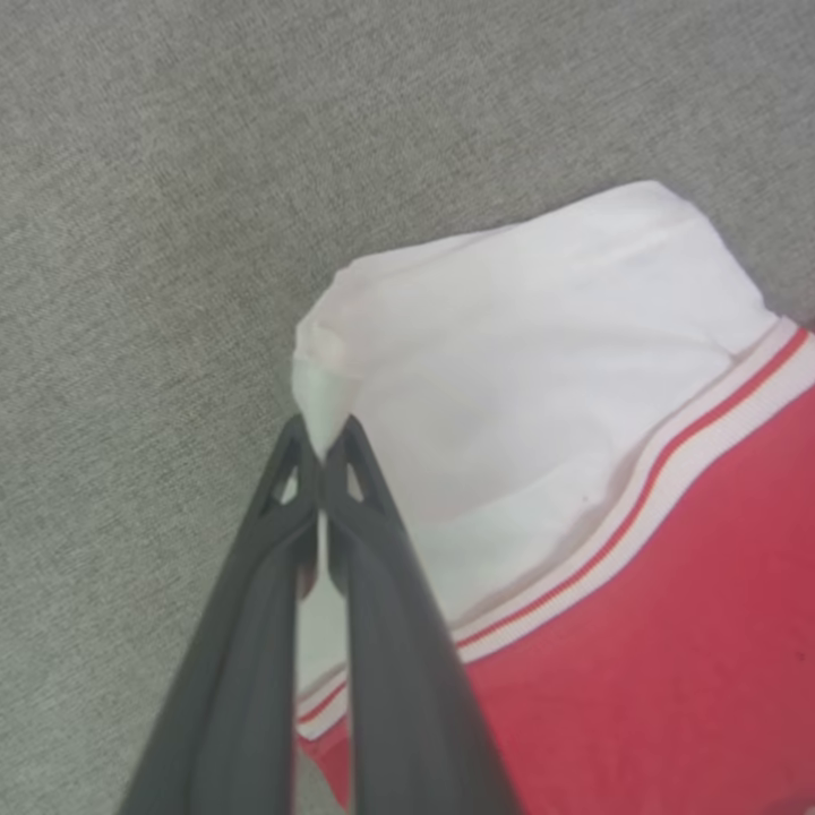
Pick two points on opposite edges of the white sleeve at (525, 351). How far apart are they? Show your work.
Physical size ≈ 7.9 cm
Edge pixels: (440, 241), (621, 476)
Apparent size = √((621 - 440)² + (476 - 241)²) = 297 px
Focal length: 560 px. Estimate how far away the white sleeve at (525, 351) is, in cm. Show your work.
Distance from the camera = focal length × physical size / apparent size = 560 × 7.9 / 297 = 14.9 cm
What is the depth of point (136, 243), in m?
0.142
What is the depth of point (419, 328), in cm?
14.2
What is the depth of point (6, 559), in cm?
14.7
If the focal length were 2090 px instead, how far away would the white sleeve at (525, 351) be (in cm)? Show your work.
Distance from the camera = focal length × physical size / apparent size = 2090 × 7.9 / 297 = 55.6 cm
